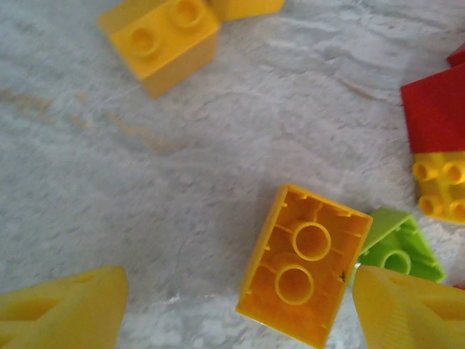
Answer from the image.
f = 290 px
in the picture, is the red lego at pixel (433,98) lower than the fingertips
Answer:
No.
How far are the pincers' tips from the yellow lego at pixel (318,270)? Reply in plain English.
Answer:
Estimated at 3.3cm.
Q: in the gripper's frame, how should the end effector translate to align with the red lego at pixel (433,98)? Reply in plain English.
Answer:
Adjust 8.0cm right and 5.0cm up.
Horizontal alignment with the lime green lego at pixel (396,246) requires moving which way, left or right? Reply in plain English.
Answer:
Going by the photo, right.
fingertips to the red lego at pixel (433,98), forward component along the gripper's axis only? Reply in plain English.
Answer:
Around 5.2cm forward.
